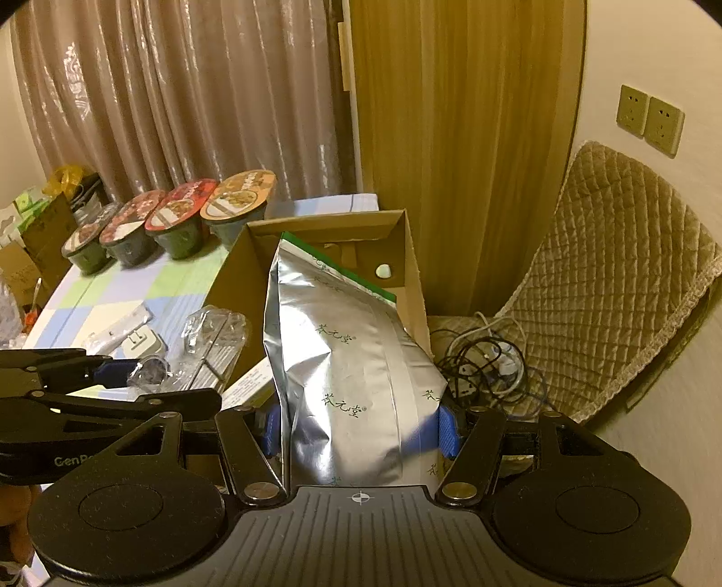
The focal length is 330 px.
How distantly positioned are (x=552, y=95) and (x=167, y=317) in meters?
0.877

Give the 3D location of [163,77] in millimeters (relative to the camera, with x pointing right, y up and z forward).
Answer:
(-857, 1031, 1034)

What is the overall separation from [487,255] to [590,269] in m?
0.333

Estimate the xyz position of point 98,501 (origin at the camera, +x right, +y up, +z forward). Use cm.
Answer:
(-4.8, -3.5, 4.1)

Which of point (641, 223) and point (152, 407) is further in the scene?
point (641, 223)

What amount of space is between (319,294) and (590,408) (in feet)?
2.026

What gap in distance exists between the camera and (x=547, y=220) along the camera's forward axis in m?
0.769

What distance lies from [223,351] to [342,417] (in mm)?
119

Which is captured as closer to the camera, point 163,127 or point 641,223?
point 641,223

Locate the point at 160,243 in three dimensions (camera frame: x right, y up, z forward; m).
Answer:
(-0.375, 0.130, 0.556)

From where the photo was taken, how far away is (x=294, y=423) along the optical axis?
0.108 m

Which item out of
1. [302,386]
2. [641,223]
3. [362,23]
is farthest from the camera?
[362,23]

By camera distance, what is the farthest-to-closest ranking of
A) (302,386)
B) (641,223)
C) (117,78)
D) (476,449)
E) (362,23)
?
(117,78) > (362,23) > (641,223) > (302,386) > (476,449)

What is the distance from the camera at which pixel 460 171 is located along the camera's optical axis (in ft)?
2.229

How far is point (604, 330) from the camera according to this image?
493 millimetres

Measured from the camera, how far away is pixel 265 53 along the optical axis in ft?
3.512

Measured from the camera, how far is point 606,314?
49.4cm

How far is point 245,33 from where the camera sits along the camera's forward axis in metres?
1.000

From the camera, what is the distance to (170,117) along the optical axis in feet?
3.842

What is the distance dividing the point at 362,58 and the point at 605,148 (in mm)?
498

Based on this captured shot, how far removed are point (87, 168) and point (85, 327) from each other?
146.3 centimetres

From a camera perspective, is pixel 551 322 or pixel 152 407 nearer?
pixel 152 407

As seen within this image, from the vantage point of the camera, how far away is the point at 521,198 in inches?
28.63
